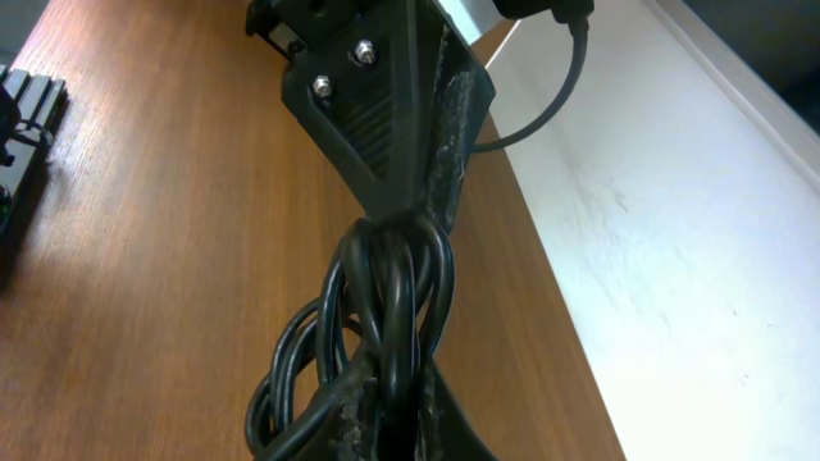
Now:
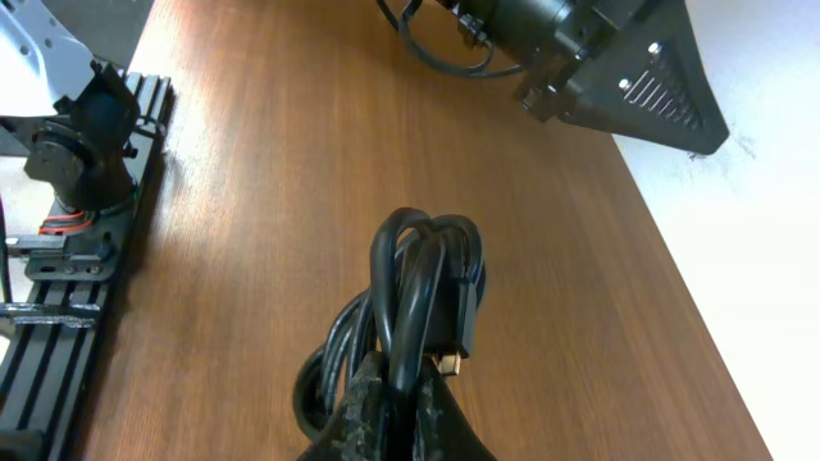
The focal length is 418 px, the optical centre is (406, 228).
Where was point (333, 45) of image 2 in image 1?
[256, 67]
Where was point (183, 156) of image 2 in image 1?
[73, 168]
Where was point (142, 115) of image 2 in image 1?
[25, 119]
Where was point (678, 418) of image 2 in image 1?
[559, 444]
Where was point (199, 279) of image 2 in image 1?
[78, 306]
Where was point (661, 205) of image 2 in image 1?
[554, 247]
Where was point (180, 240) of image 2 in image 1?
[58, 260]
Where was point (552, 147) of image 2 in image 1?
[463, 187]
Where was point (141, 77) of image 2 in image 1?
[28, 76]
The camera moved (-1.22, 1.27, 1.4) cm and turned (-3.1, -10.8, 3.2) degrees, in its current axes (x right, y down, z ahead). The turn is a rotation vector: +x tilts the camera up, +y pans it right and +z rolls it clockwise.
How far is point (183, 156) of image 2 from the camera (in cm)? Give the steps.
Match in image 1: (73, 168)
Lens distortion: small
Corrected for the turn = (73, 168) rotated by (3.1, 10.8, -3.2) degrees = (181, 168)
Disparity in y = 168 − 156 = 12 px
Pixels from centre = 168 − 228 = -60 px
Depth = (focal length × move down − pixels from centre × move ahead) / disparity = (418 × 1.27 − (-60) × 1.4) / 12 = (530.86 − (-84)) / 12 = 614.86 / 12 = 51.2 cm
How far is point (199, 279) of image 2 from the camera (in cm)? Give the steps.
Match in image 1: (78, 306)
Lens distortion: small
Corrected for the turn = (78, 306) rotated by (3.1, 10.8, -3.2) degrees = (196, 289)
Disparity in y = 289 − 279 = 10 px
Pixels from centre = 289 − 228 = 61 px
Depth = (focal length × move down − pixels from centre × move ahead) / disparity = (418 × 1.27 − 61 × 1.4) / 10 = (530.86 − 85.4) / 10 = 445.46 / 10 = 44.5 cm
